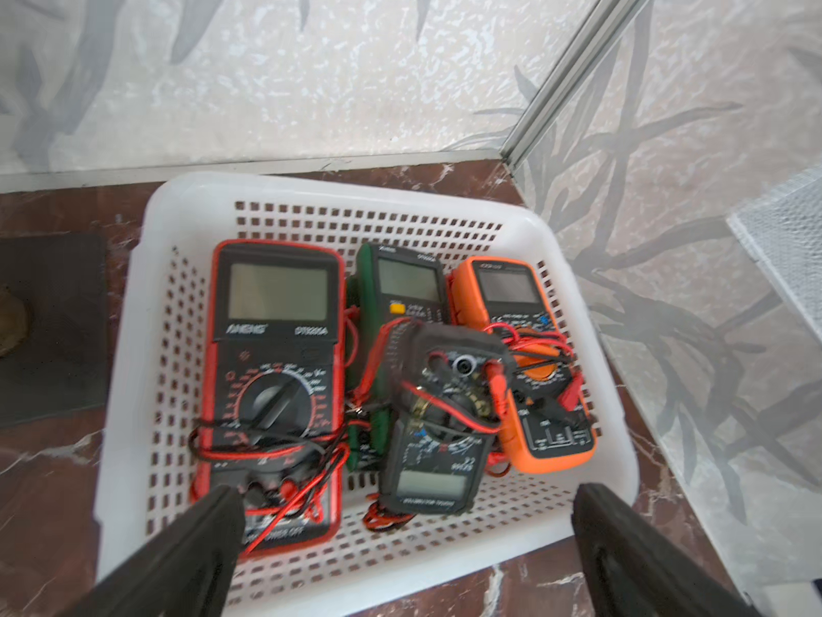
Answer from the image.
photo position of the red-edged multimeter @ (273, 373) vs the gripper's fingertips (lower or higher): higher
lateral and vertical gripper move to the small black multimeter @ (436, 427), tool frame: 1.8 centimeters to the right and 6.3 centimeters down
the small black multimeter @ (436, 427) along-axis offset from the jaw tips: 8.9 centimeters
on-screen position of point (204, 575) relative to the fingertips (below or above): below
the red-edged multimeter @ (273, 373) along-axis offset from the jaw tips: 12.0 centimeters
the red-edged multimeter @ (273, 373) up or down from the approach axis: down
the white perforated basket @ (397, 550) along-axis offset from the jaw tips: 6.3 centimeters
